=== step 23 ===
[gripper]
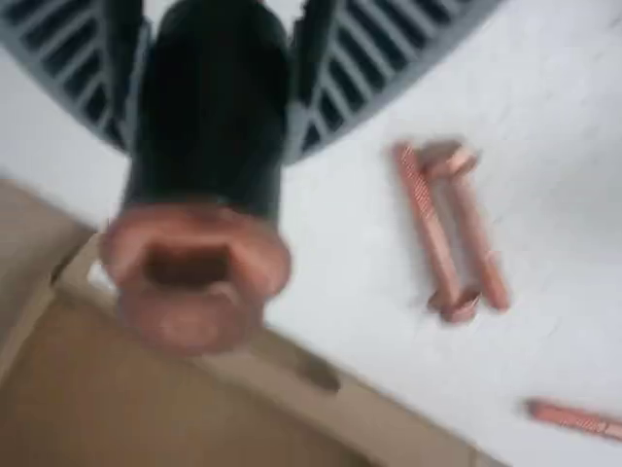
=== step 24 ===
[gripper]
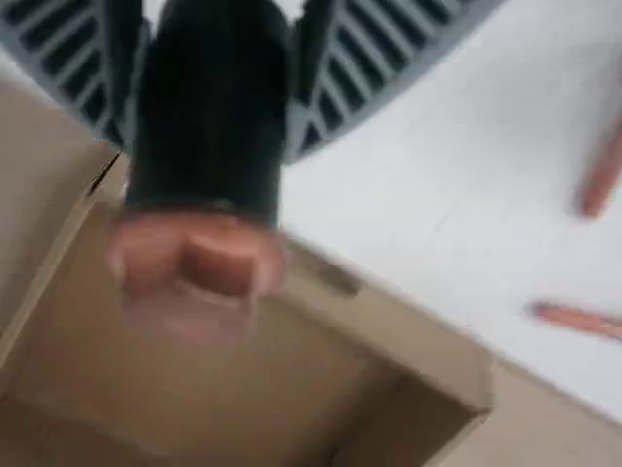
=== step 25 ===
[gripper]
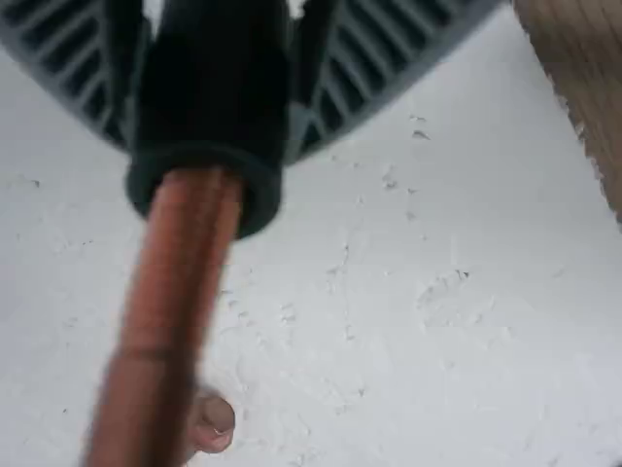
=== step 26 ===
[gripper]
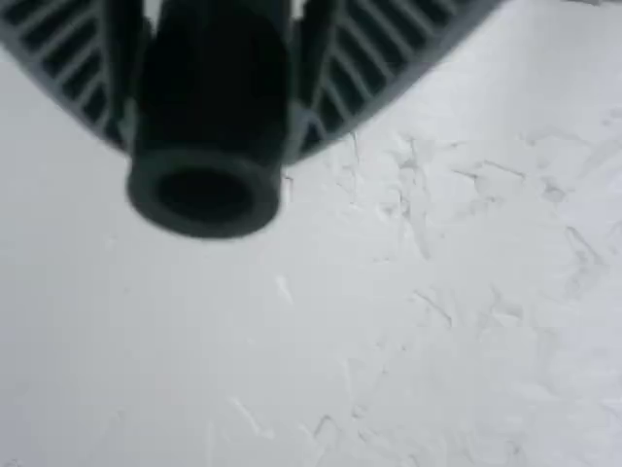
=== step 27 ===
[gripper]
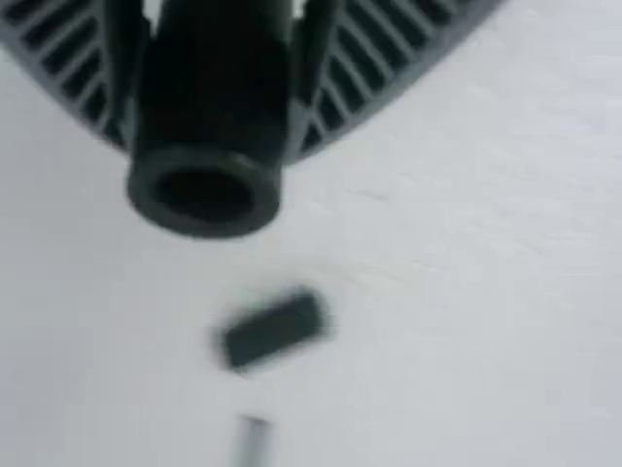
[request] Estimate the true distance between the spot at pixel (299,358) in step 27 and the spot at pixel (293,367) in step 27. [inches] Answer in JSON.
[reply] {"value_in": 0.2}
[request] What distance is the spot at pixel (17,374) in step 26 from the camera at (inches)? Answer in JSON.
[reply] {"value_in": 10.2}
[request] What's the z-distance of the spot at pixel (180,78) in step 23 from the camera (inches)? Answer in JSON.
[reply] {"value_in": 4.3}
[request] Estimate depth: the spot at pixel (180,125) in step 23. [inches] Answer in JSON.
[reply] {"value_in": 4.1}
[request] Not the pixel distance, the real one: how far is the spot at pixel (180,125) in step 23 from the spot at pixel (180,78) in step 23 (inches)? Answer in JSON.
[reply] {"value_in": 0.6}
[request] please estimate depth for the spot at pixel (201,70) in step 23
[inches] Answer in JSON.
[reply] {"value_in": 4.3}
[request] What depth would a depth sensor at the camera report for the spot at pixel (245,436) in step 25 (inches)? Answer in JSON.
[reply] {"value_in": 8.6}
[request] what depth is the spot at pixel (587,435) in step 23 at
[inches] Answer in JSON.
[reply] {"value_in": 10.6}
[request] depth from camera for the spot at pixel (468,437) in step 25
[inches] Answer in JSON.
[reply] {"value_in": 8.4}
